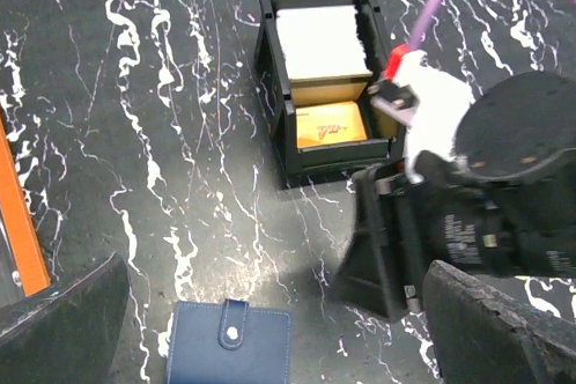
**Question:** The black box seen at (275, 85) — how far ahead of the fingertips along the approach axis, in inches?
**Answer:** approx. 12.8 inches

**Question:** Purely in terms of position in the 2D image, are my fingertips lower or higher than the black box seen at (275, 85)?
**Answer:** lower

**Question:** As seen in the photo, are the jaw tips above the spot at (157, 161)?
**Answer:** no

